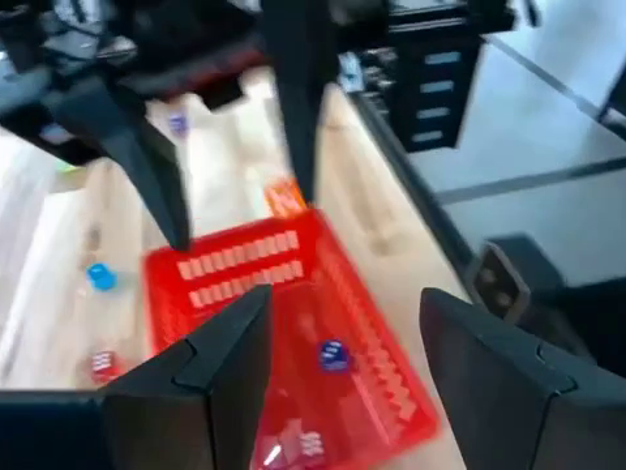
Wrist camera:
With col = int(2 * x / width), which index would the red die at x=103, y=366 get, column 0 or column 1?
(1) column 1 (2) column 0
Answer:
(2) column 0
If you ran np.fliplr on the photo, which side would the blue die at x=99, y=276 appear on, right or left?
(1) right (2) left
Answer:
(1) right
